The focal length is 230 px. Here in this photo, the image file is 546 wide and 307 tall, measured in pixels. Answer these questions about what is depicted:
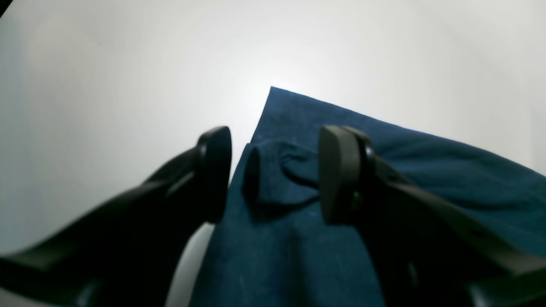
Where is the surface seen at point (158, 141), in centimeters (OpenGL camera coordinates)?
(-10.5, 1.3, -20.4)

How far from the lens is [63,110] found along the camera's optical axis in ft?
0.646

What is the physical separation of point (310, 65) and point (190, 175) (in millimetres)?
194

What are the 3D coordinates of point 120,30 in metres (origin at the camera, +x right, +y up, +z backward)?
(-0.147, 0.117, -0.214)

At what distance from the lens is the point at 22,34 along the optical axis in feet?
0.662

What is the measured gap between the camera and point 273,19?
0.237 metres

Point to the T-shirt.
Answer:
(298,256)

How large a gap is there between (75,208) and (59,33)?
0.522 feet

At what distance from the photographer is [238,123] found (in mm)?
215

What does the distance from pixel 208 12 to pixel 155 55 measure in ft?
0.224

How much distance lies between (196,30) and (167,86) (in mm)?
63

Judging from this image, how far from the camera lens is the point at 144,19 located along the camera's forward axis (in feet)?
0.720

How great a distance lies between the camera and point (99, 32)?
0.212 metres

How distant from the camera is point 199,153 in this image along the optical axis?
0.277 ft

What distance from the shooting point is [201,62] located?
22.0cm
